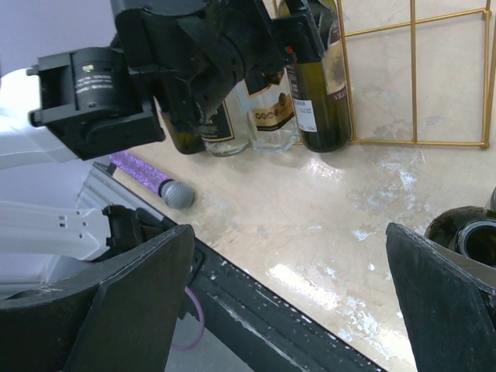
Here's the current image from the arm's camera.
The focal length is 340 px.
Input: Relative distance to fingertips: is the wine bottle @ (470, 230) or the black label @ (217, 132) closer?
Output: the wine bottle
